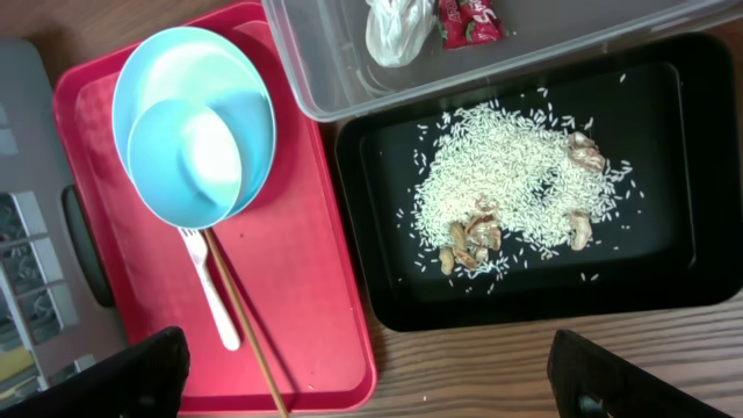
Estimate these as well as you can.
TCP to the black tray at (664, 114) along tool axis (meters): 0.212
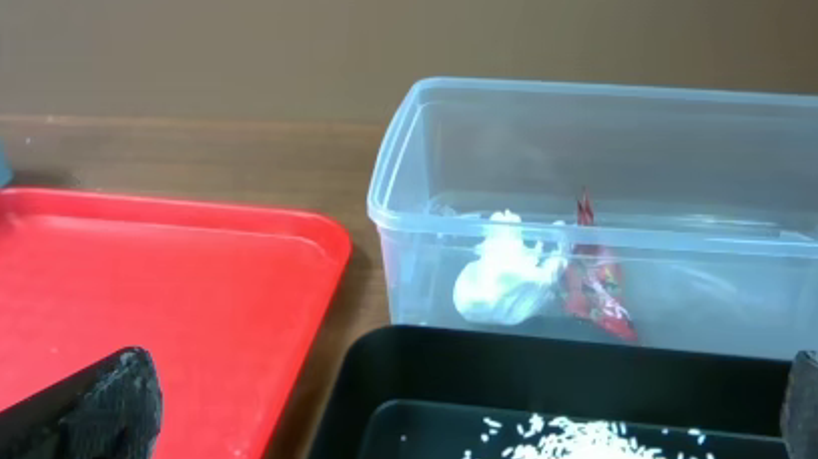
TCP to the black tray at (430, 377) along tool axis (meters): 0.172
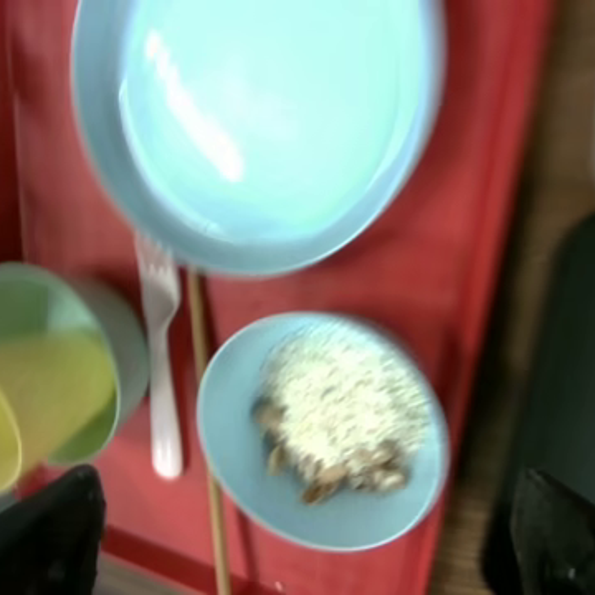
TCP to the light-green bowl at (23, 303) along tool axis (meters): 0.214
